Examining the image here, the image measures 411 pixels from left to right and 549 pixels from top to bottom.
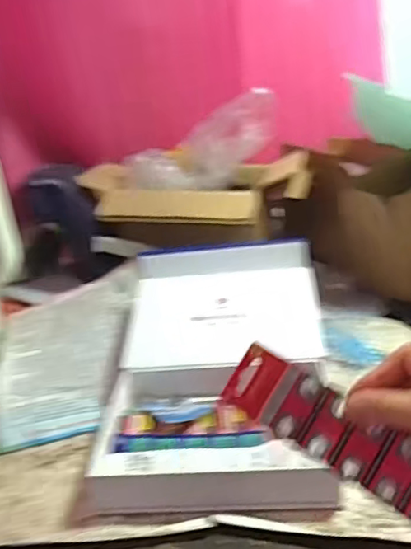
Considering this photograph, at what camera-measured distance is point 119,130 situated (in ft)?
3.087

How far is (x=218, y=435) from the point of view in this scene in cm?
53.1

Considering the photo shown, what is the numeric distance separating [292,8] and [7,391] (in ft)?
2.143

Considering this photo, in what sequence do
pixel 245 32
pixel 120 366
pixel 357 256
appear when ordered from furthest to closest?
pixel 245 32
pixel 357 256
pixel 120 366

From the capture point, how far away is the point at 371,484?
39.9 centimetres

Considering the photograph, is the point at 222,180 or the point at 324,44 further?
the point at 324,44

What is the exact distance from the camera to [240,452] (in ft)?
1.646

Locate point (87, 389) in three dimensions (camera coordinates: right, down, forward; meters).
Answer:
(-0.130, 0.127, 0.642)

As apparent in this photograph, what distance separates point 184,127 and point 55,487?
594mm

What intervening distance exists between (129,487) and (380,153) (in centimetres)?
57.5

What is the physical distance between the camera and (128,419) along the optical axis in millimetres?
561

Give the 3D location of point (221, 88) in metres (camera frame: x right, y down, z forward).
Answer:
(0.023, -0.277, 0.871)

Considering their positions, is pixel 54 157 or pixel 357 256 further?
pixel 54 157

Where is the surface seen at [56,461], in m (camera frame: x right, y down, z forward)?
(-0.138, 0.173, 0.539)

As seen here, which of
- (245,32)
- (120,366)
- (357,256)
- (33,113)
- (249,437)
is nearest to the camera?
(249,437)

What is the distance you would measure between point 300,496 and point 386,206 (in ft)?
1.122

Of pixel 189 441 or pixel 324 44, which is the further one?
pixel 324 44

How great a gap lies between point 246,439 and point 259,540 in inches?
3.60

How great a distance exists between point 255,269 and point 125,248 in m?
0.192

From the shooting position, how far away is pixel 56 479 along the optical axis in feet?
1.702

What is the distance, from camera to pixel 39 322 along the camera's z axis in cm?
76.2

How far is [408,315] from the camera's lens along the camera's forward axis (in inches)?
28.08

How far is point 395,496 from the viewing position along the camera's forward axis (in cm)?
38.9
